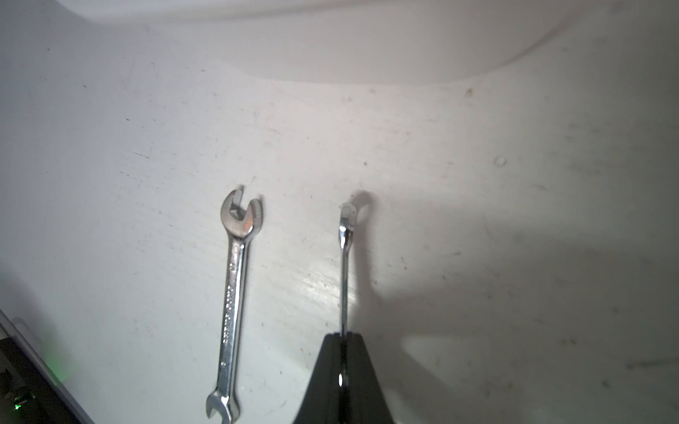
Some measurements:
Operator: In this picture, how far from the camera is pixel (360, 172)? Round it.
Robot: about 9cm
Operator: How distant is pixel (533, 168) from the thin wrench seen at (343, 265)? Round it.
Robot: about 7cm
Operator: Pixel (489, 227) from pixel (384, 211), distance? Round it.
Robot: about 4cm
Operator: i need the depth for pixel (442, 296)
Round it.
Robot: about 9cm
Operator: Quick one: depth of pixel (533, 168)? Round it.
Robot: about 7cm
